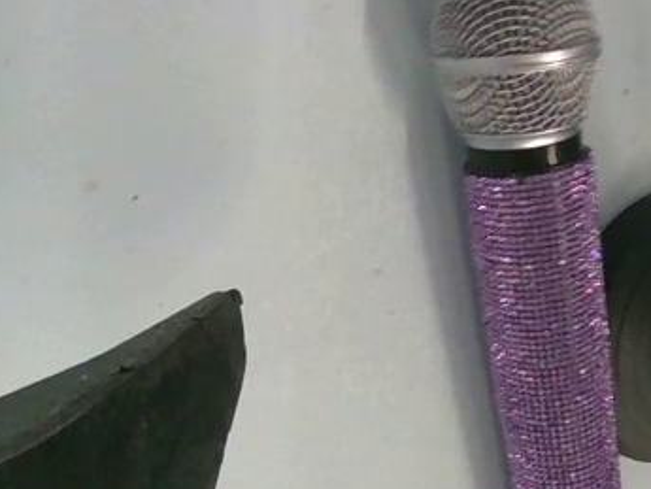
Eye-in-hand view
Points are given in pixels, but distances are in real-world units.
Straight-line distance, pixel 144,187 to pixel 551,46: 115 millimeters.
Looking through the camera, pixel 438,172 is about 259 millimeters away.
The photo places pixel 551,46 at a depth of 210 millimeters.
The distance between the camera and pixel 25,78 comes out to 215 millimeters.
Pixel 144,187 has a depth from the camera of 229 millimeters.
